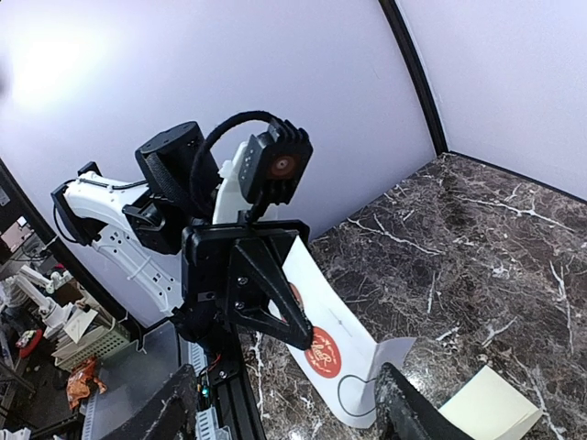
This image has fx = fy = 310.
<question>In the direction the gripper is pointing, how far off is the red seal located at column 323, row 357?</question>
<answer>Looks like 0.054 m.</answer>
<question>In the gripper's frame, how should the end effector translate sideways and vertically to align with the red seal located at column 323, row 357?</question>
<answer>The in-plane displacement from the gripper axis to the red seal located at column 323, row 357 amounts to 0.021 m to the right and 0.054 m down.</answer>
